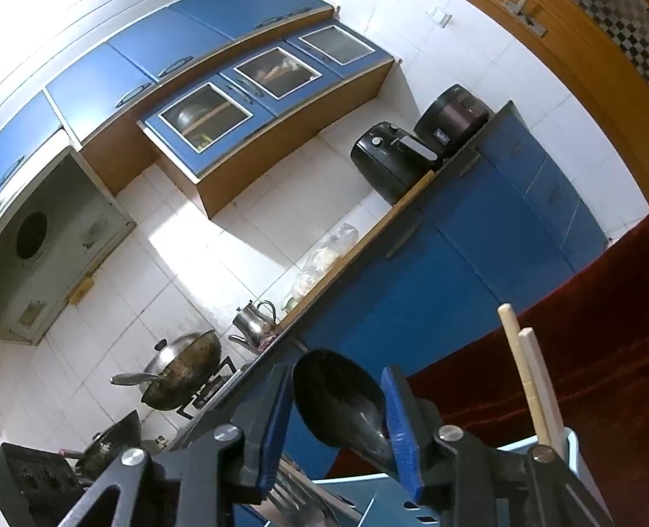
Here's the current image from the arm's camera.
Operator: Need depth of the point at (246, 235) from the camera. Measure in millimetres. Leave out the unit.
Robot: 1244
Operator: depth from camera for the point at (423, 337)
Measure in millimetres. Leave out the unit.
Robot: 738
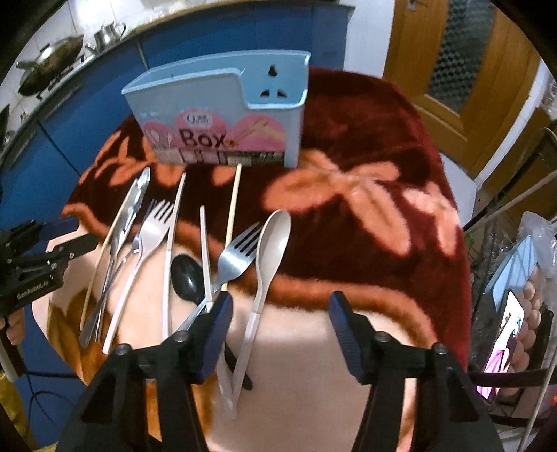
Operator: Need depth of the point at (236, 180) from the camera. Measure in millimetres. Leave out the unit.
Robot: 197
Operator: depth from camera for the point at (361, 90)
Measure in millimetres. Leave out the unit.
Robot: 282
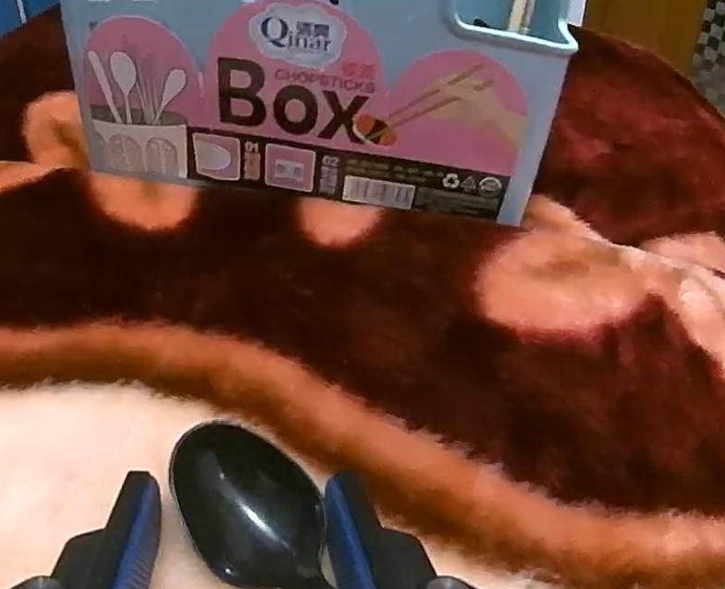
Operator: Need depth of the point at (166, 398) from the camera. Measure in millimetres. Leave out the unit.
Robot: 136
Operator: depth from camera for the point at (278, 509)
Measure in millimetres. Leave out the unit.
Robot: 108
